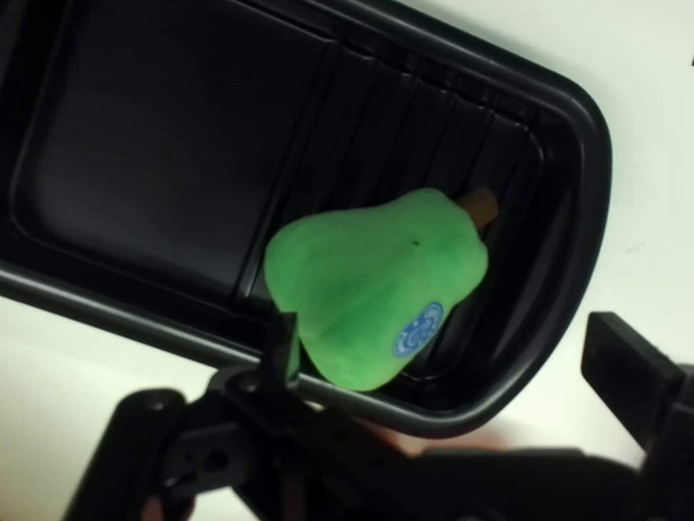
How do the spot at pixel (x=583, y=48) and the spot at pixel (x=592, y=329) compare, which is closer to the camera?
Answer: The spot at pixel (x=592, y=329)
Could you check which is nearer to the camera, the spot at pixel (x=253, y=236) or the spot at pixel (x=356, y=255)?
Answer: The spot at pixel (x=356, y=255)
How far from the camera would you say the spot at pixel (x=93, y=425) is? Roughly is fine. Spell it out.
Answer: Twenty-four centimetres
Can you tell if the spot at pixel (x=298, y=171) is more than 50 centimetres away from the camera?
Answer: No
